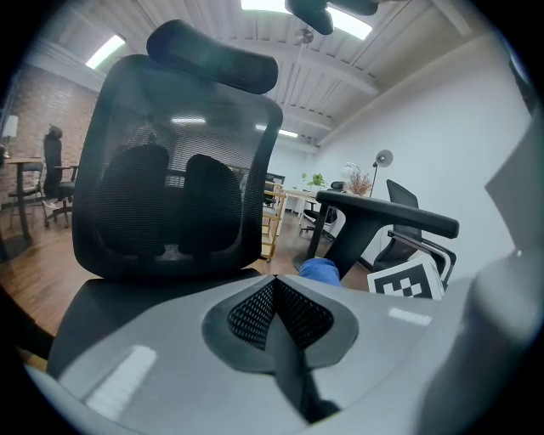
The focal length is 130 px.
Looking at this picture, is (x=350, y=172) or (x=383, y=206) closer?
(x=383, y=206)

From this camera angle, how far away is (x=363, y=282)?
110.9 cm

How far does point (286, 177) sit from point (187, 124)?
16.124 ft

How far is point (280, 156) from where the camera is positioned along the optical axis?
4.77 m

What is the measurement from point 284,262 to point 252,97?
1339 mm

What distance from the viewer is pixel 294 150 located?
471.6 centimetres

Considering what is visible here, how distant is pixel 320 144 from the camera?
3922mm

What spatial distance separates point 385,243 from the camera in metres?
1.25

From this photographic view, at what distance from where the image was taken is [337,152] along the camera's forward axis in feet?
9.19

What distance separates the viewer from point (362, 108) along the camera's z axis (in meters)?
1.72

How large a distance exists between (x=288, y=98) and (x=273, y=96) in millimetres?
405

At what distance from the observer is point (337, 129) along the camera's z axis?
2722 mm

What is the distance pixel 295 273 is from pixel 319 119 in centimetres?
367.7

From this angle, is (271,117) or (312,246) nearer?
(271,117)

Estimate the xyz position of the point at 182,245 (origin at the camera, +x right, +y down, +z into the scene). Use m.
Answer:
(-0.203, 0.072, 0.250)

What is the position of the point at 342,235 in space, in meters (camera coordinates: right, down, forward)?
(0.134, 0.044, 0.228)

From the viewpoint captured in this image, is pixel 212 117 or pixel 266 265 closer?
pixel 212 117
